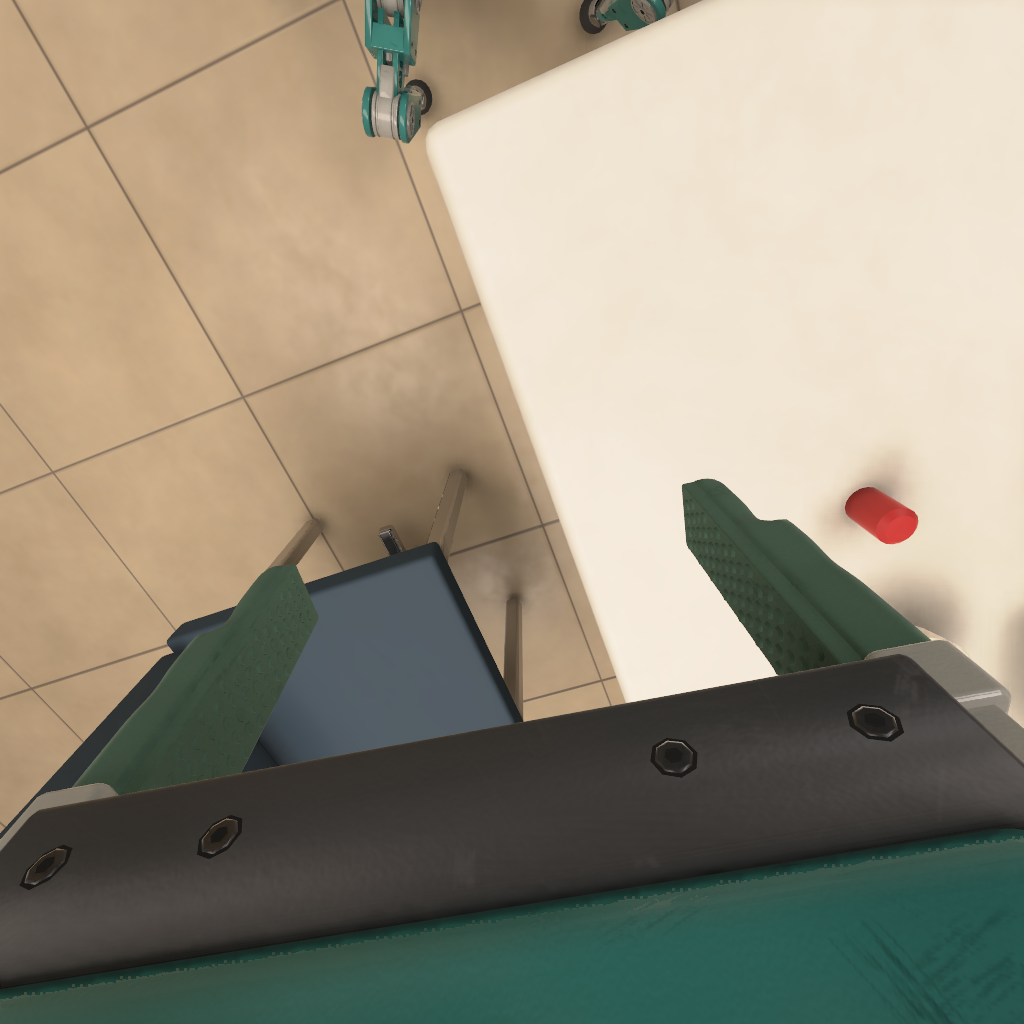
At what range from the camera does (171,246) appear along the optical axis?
39.06 inches

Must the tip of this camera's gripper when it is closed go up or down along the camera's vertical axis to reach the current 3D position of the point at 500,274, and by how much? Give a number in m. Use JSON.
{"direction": "up", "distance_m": 0.162}

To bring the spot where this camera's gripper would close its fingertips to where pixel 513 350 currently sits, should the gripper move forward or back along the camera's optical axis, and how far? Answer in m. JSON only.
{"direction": "forward", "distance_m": 0.200}

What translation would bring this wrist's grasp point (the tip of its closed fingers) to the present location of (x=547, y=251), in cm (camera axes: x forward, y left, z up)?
(17.4, -2.8, 17.4)

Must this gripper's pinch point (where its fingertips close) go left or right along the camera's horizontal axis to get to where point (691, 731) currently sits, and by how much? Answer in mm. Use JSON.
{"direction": "right", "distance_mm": 26}

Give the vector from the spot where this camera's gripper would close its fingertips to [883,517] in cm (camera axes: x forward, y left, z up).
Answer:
(20.6, -26.0, 0.8)

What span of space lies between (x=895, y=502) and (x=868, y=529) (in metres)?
0.025

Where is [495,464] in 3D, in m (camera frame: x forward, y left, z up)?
(1.169, 0.037, 0.106)

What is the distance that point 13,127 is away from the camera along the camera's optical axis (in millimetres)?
916

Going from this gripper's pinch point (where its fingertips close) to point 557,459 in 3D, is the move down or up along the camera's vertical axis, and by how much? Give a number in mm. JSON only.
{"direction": "up", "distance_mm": 50}

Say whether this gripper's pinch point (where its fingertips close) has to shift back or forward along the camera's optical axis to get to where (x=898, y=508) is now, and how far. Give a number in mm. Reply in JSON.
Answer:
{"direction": "forward", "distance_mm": 204}

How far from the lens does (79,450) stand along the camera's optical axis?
1.165 m

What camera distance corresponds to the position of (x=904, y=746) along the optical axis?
51 mm

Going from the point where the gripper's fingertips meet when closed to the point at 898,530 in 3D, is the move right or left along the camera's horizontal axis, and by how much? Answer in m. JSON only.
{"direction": "right", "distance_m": 0.270}

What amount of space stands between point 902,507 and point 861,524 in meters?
0.029

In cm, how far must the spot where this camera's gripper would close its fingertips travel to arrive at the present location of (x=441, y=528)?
75.5

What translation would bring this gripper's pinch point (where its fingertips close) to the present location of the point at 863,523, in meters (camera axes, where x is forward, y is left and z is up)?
(0.225, -0.258, 0.004)

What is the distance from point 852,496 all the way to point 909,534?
45 mm

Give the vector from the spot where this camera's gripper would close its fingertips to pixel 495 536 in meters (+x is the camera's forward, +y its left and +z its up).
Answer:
(1.093, 0.033, -0.046)

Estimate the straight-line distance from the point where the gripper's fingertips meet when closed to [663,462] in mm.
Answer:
264
